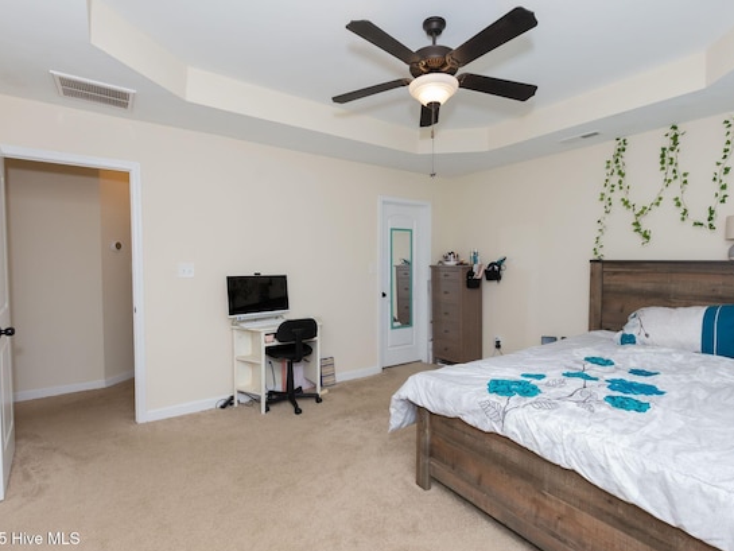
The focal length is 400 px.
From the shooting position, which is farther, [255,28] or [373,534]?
[255,28]

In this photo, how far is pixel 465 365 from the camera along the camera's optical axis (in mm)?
2438

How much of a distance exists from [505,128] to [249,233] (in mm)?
2658

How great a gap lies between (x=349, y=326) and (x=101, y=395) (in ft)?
8.29

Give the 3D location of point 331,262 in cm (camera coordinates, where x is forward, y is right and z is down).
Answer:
(441, -37, -15)

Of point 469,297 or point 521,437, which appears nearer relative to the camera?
point 521,437

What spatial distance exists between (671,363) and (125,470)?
3.50 meters

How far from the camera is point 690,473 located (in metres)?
1.23

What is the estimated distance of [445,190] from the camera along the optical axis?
526 cm

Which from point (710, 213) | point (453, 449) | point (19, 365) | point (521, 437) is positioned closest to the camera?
point (521, 437)

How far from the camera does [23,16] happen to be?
198 centimetres

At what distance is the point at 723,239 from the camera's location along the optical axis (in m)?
2.96

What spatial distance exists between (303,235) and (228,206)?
0.79 m

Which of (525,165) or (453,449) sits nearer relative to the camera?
(453,449)

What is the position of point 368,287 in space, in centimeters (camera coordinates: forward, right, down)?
(467, 2, 14)

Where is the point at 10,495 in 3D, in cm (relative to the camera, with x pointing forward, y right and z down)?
(238, -201, 124)

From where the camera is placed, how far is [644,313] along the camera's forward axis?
295cm

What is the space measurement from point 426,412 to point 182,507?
142 cm

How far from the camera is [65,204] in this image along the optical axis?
13.7 feet

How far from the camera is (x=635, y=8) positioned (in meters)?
2.08

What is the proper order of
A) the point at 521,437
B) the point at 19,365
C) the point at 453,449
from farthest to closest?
1. the point at 19,365
2. the point at 453,449
3. the point at 521,437

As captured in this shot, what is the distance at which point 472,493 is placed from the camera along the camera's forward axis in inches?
80.5

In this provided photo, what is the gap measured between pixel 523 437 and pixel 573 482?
24 cm
